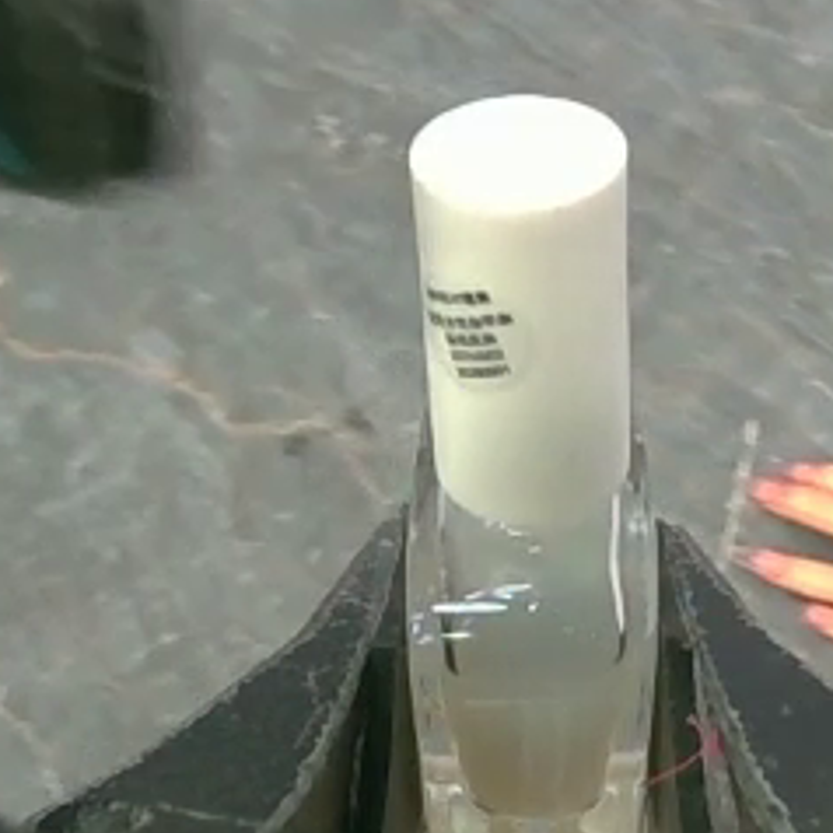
Based on the photo, the length of the tall white cap is estimated at 3 cm.
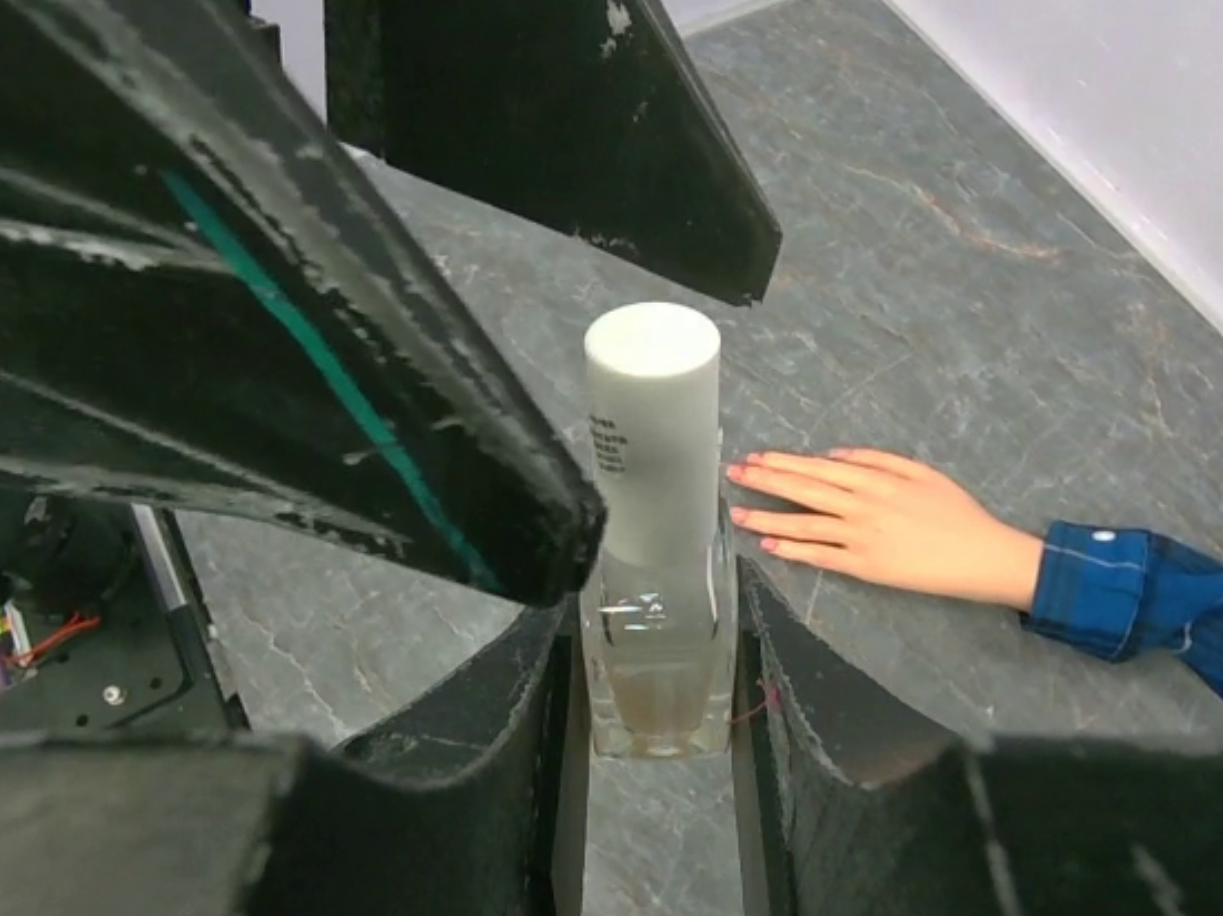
Based on the photo, the length of the white cap is estimated at 3 cm.
